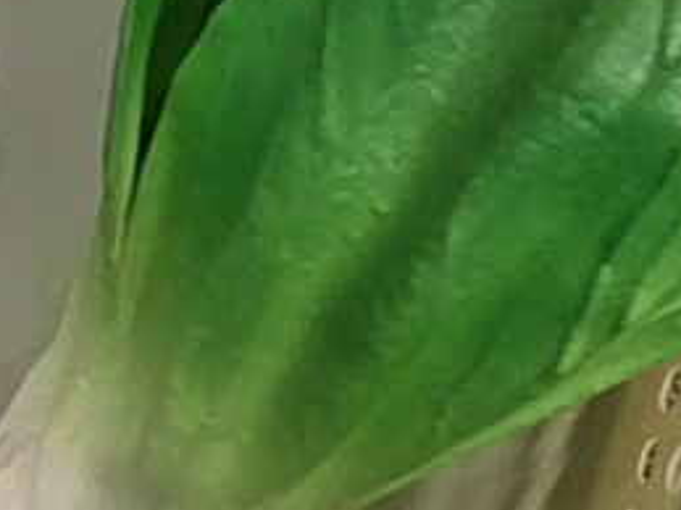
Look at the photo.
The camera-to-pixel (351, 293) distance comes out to 9.4 centimeters.
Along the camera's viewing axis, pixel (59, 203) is 19.8 centimeters out.
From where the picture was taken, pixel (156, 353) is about 10.7 centimeters away.
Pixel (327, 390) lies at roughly 10.2 centimeters from the camera.
